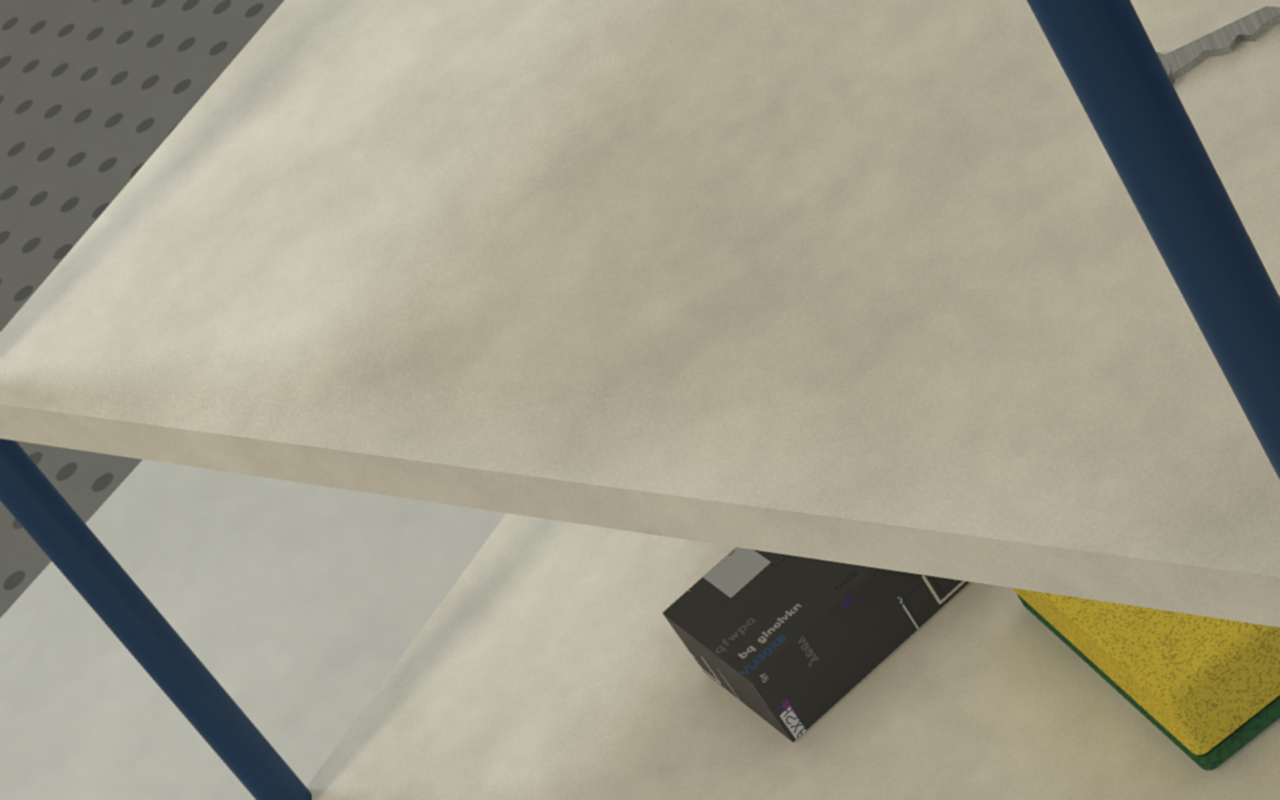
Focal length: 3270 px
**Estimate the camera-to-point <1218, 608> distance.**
67.3 cm

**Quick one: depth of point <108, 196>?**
302.2 cm

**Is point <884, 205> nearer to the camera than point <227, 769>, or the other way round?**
point <884, 205>

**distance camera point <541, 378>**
82.9 cm

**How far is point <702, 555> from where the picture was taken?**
107.5 cm

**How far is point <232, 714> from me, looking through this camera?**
105.4 cm

